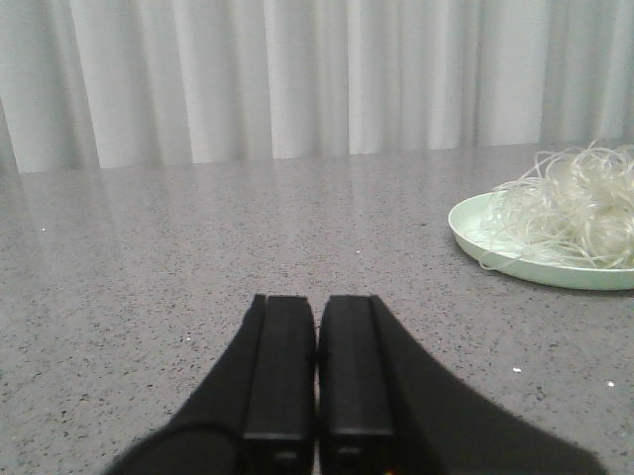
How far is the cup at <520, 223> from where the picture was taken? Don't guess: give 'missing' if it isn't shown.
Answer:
missing
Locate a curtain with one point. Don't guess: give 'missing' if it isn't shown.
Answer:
<298, 80>
